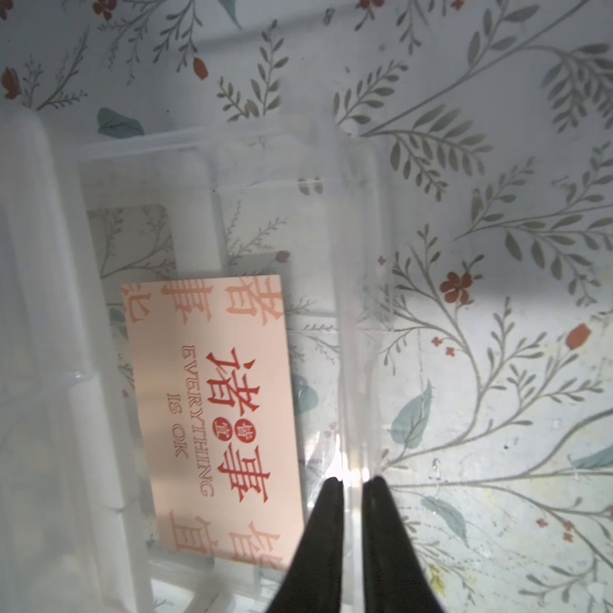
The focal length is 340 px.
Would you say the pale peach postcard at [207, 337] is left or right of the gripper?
left
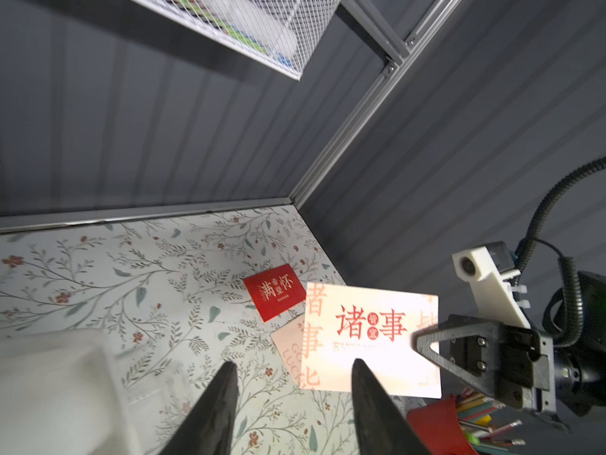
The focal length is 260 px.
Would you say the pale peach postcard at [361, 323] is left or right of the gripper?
right
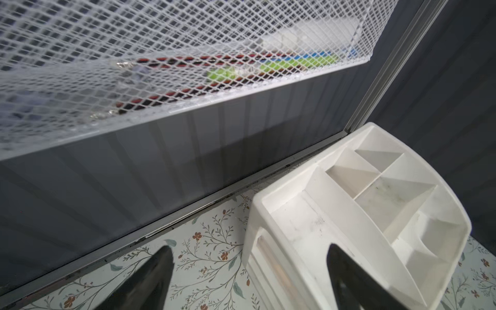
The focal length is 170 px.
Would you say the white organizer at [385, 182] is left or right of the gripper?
right
